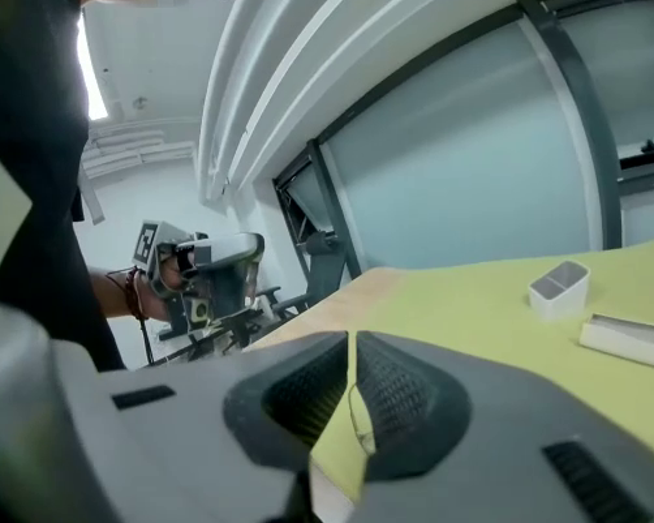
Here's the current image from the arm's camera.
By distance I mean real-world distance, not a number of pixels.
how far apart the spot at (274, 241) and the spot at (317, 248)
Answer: 0.90 m.
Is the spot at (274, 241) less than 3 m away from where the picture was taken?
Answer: Yep.
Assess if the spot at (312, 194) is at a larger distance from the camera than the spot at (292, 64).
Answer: Yep.
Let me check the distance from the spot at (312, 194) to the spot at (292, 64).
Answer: 1.25 m.
